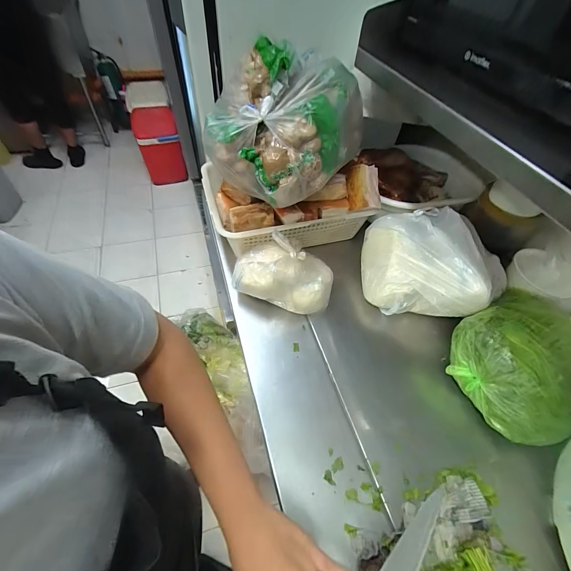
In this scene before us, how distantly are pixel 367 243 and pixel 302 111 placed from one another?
311mm

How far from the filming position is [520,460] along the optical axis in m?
0.490

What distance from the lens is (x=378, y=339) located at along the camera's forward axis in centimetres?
73.2

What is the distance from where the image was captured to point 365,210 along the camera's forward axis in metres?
0.663

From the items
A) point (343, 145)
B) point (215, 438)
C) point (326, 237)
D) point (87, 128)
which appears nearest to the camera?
point (215, 438)

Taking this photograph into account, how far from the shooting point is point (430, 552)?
0.406 metres

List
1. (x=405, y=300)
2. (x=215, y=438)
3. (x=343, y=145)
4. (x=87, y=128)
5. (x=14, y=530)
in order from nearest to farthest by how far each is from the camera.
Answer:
(x=14, y=530) < (x=215, y=438) < (x=343, y=145) < (x=405, y=300) < (x=87, y=128)

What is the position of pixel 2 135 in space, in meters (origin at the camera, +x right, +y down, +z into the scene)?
(-1.940, -1.030, 2.025)

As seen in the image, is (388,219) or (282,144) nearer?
(282,144)

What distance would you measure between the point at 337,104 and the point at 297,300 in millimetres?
351

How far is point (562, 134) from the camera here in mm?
382

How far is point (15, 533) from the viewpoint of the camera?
148mm

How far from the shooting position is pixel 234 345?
1333mm

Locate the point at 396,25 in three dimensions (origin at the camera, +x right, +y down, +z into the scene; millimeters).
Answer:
(213, -496, 565)

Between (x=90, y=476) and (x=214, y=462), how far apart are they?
6.41 inches

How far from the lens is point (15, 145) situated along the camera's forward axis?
2060mm

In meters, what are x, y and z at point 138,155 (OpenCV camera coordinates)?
(-1.064, -0.943, 2.145)

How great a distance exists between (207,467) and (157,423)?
0.120 m

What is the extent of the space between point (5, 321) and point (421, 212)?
0.690 m

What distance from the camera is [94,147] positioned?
7.181 feet

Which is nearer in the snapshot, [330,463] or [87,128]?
[330,463]

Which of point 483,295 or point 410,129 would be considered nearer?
point 483,295

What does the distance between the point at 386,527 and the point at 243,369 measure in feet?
3.109
